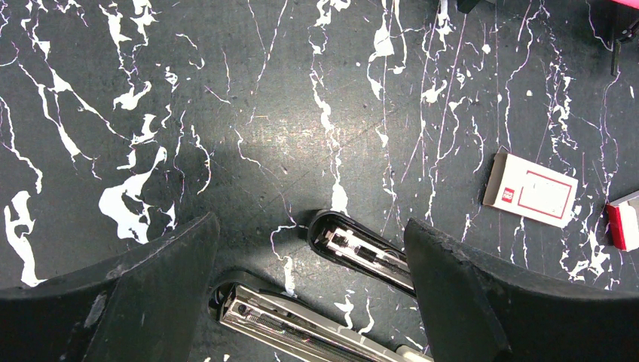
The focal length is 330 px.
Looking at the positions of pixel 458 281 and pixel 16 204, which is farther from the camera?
pixel 16 204

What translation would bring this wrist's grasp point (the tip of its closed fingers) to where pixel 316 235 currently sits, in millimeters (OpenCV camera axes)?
(4, 11, 34)

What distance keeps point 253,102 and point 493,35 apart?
179mm

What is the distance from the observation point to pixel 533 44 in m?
0.24

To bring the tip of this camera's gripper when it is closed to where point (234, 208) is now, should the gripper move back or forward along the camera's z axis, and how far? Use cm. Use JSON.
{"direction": "forward", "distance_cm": 4.9}

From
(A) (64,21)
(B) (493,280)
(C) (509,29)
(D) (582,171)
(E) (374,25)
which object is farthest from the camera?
(D) (582,171)

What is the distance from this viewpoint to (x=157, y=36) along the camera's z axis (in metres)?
0.18

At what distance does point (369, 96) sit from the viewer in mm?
213

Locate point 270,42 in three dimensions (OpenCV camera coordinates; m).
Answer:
(-0.026, -0.086, 0.197)

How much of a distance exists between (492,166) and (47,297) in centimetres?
25.7

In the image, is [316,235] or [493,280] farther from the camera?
[316,235]

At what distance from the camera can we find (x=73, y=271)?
0.18m

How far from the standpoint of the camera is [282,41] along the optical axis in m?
0.20

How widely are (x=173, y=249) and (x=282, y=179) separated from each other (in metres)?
0.10

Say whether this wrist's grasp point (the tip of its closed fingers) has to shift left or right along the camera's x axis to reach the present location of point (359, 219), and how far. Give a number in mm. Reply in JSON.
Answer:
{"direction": "right", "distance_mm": 33}

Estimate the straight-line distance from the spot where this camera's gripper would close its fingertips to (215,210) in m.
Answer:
0.07

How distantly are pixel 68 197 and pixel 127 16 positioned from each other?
0.346ft

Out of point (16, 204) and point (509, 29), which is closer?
point (16, 204)

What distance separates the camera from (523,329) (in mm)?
64

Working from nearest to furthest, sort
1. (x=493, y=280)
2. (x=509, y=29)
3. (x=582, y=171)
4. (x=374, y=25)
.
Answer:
(x=493, y=280), (x=374, y=25), (x=509, y=29), (x=582, y=171)

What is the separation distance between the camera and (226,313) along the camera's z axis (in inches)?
6.95

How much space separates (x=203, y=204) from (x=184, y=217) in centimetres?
1.3

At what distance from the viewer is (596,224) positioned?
0.27m

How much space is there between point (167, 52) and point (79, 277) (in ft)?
0.48

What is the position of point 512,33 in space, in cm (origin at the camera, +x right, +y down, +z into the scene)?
(14.6, -11.0, 23.5)

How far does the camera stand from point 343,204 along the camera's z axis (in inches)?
8.42

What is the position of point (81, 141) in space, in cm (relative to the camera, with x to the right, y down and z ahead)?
(-12.7, -2.3, 17.7)
